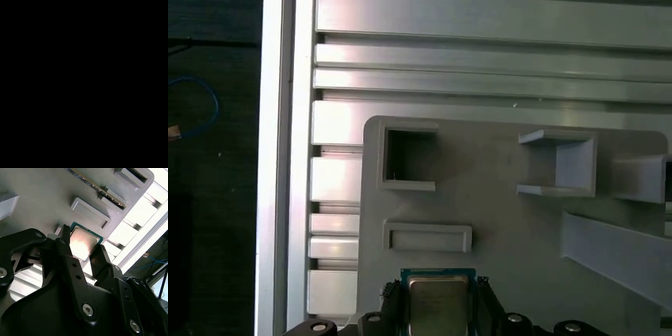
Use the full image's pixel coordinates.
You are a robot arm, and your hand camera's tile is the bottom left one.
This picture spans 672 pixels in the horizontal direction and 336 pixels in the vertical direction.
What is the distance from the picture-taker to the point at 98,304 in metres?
0.077

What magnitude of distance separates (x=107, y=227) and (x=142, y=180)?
0.073m

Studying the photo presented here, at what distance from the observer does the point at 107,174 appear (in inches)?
6.86

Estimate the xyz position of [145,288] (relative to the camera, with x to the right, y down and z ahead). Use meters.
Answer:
(0.048, 0.028, 0.112)

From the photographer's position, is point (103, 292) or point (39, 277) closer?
point (103, 292)

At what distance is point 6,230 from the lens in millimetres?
203

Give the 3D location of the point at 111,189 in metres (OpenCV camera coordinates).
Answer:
(0.036, -0.082, 0.183)

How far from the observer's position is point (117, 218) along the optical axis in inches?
8.00

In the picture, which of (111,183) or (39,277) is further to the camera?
(39,277)

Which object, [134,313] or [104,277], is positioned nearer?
[134,313]

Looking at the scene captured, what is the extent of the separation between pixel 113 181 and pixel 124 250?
111 mm

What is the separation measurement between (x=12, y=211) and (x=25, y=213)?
0.019 m

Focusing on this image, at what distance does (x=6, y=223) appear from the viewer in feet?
0.649

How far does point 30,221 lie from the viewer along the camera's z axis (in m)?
0.198

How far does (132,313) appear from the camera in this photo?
0.076 m

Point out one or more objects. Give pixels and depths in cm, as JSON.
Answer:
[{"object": "cpu", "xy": [84, 241], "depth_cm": 14.8}]

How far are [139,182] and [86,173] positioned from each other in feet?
0.209

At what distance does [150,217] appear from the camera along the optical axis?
213 mm
